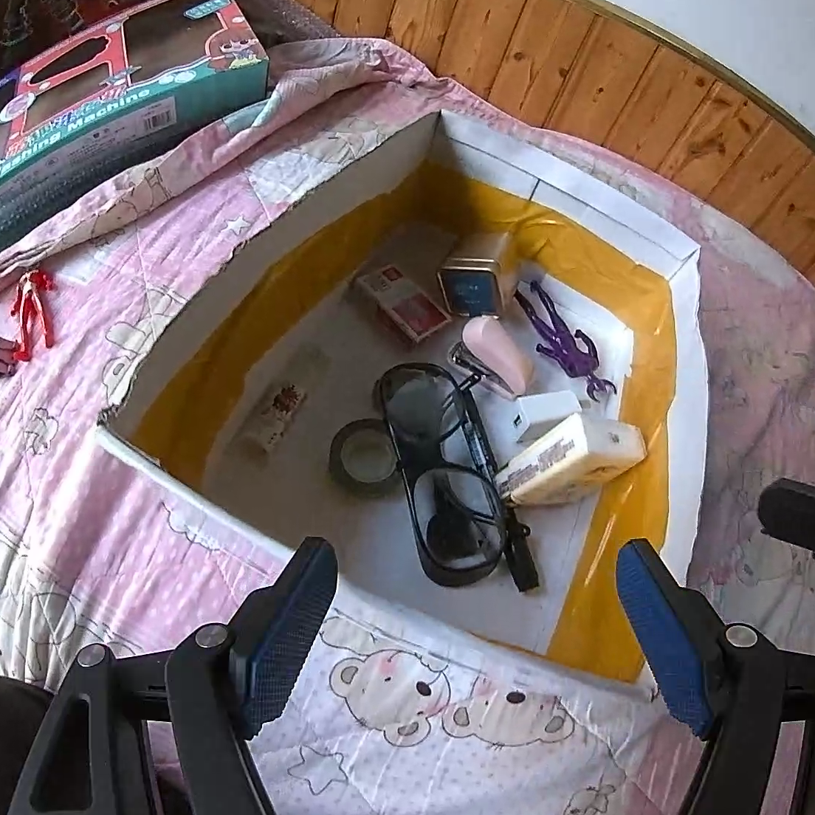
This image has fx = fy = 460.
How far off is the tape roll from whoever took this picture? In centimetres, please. Depth: 26.3 cm.
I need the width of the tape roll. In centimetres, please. Something like 4.1 cm.
